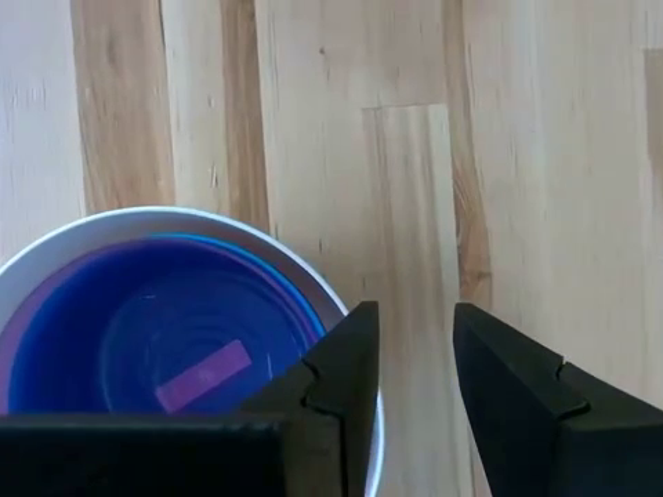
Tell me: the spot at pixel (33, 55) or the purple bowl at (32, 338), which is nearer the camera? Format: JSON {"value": "purple bowl at (32, 338)"}
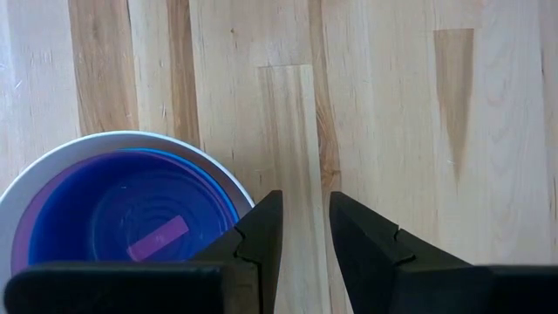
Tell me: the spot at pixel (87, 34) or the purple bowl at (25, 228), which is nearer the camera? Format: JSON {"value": "purple bowl at (25, 228)"}
